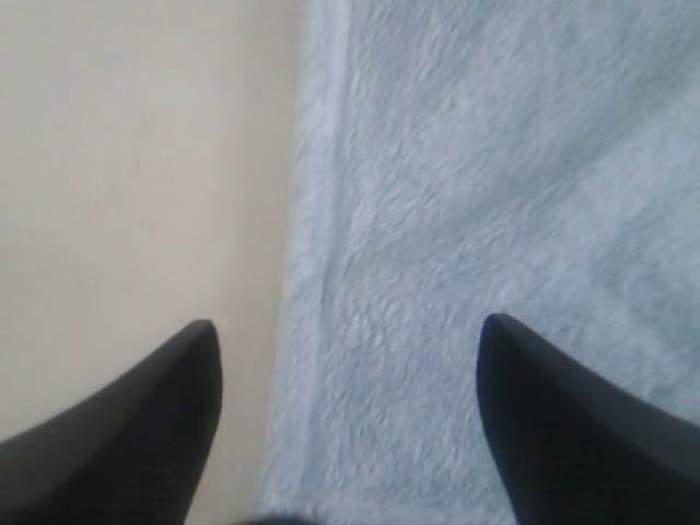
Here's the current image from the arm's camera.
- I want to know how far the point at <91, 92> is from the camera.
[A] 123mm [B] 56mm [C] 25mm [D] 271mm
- D
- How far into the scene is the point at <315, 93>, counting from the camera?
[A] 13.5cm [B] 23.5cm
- B
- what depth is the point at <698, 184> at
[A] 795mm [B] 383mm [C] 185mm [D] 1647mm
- C
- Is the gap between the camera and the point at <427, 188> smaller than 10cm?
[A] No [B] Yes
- A
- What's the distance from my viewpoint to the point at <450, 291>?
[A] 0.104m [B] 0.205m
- B
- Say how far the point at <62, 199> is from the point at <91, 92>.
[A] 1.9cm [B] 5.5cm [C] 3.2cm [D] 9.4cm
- B
